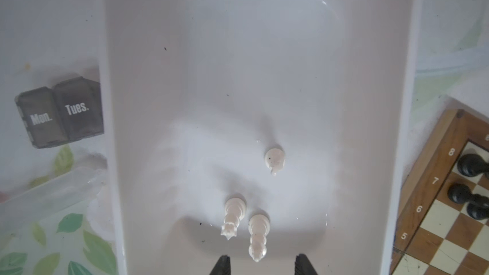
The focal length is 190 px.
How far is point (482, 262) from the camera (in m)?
0.173
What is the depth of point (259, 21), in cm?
15.4
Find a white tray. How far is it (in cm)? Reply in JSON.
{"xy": [233, 73], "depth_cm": 16.0}
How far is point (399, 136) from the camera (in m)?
0.106
